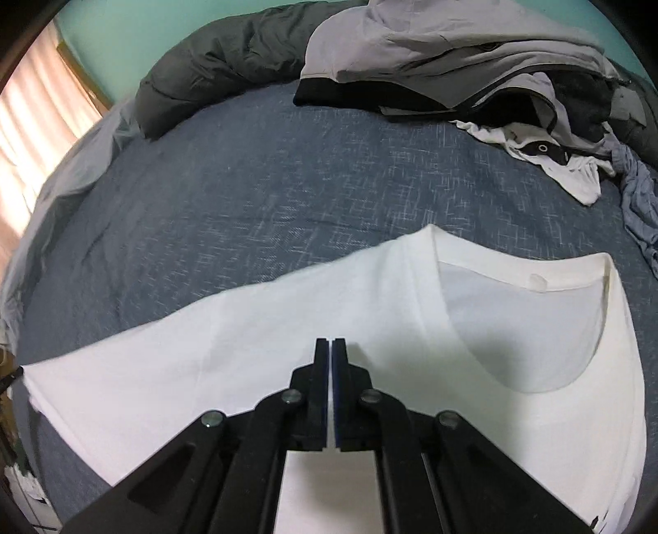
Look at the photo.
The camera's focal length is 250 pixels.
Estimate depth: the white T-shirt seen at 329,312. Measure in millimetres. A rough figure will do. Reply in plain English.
About 151 millimetres from the camera.
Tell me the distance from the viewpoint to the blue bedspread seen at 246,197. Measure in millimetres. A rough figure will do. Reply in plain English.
237 millimetres, roughly.
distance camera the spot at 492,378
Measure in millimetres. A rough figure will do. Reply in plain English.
About 117 millimetres from the camera.
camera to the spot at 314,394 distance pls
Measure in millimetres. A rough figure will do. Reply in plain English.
Its depth is about 82 millimetres.
